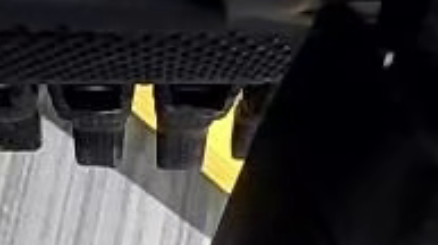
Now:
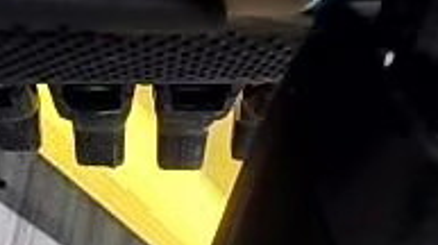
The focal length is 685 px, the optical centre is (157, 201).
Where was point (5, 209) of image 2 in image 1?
hidden
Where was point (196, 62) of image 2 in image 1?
on the gripper
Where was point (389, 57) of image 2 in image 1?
on the gripper
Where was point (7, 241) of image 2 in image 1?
hidden
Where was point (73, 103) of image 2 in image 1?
on the gripper
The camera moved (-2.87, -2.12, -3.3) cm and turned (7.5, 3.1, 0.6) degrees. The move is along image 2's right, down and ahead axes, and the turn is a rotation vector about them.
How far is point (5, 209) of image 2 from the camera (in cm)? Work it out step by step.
In image 1: hidden, so can't triangulate
Depth by eye ≈ 78.4 cm
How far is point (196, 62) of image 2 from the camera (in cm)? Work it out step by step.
In image 1: it moves with the camera, so can't triangulate
Depth by eye ≈ 8.7 cm
